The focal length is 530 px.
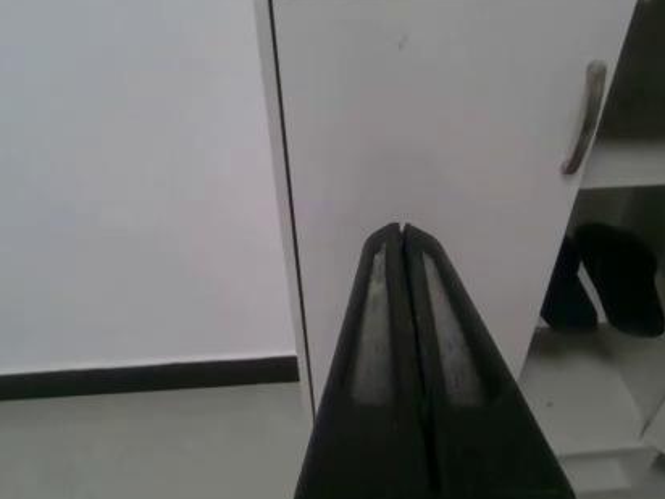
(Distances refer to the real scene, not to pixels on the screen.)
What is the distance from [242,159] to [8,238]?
1.129 ft

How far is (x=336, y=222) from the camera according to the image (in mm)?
415

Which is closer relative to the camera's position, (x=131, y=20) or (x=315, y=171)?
(x=315, y=171)

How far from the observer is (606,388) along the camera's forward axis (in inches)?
30.95

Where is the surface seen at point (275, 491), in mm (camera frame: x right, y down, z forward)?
(-88, 378, 821)

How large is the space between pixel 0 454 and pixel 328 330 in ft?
2.377

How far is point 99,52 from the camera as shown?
594 mm

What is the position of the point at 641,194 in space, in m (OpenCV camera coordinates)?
(0.427, -0.076, 0.713)

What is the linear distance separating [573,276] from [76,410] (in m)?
0.836

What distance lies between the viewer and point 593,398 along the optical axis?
2.549ft

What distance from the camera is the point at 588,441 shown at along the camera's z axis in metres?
0.733

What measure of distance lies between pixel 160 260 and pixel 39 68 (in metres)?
0.287

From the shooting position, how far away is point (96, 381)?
3.036 ft

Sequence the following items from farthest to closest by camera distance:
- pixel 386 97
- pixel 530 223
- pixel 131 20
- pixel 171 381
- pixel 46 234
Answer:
pixel 171 381, pixel 46 234, pixel 131 20, pixel 530 223, pixel 386 97

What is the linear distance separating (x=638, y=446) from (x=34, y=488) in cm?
91.7

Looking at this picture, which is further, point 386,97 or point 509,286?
point 509,286

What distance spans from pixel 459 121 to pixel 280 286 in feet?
1.651

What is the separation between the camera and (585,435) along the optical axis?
74.0cm

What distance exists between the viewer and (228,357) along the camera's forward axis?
92.0cm

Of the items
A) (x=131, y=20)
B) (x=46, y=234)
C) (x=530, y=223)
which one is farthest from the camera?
(x=46, y=234)

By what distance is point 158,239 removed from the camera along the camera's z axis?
755mm

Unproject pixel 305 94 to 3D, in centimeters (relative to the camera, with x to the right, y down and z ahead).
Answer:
(-1.7, -10.0, 34.9)

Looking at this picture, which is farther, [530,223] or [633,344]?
[633,344]
